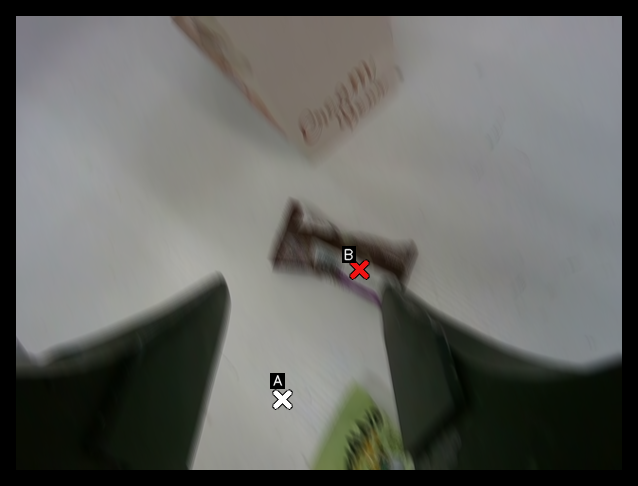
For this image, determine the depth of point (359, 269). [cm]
Depth: 30.8 cm.
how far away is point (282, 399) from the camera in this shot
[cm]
Looks like 32.5 cm.
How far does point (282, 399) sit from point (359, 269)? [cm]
Roughly 13.3 cm in a straight line.
